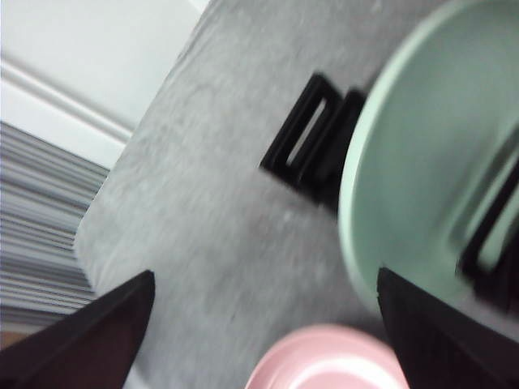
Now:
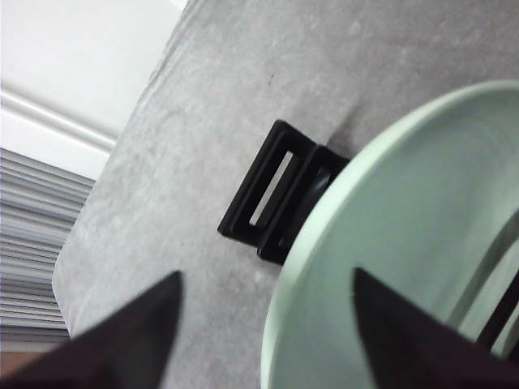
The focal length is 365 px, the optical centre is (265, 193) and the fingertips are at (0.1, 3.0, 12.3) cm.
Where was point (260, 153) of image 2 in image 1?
[300, 100]
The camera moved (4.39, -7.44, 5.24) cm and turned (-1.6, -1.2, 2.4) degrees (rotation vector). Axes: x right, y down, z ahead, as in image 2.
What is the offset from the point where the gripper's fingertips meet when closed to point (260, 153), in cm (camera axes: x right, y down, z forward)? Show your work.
Same point in image 1: (300, 100)
Lens distortion: small
Without the rotation = (300, 100) rotated by (1.6, 1.2, -2.4) degrees = (304, 87)
Parallax in y = 87 - 153 = -66 px
Pixels from centre = 87 - 193 = -106 px
Depth = (focal length * move down - pixels from centre * move ahead) / parallax = (365 * (-7.44) - (-106) * 5.24) / (-66) = (-2715.6 - (-555.44)) / (-66) = -2160.16 / (-66) = 32.7 cm
Right of the camera = (x - centre x) * depth / focal length = (260 - 265) * 32.7 / 365 = -0.4 cm
Down from the camera = (y - centre y) * depth / focal length = (153 - 193) * 32.7 / 365 = -3.6 cm
From the fingertips = (right, down, depth) - fingertips = (-0.4, -3.6, 32.7) - (0.1, 3.0, 12.3) = (-0.5, -6.6, 20.4) cm
Between the fingers? no
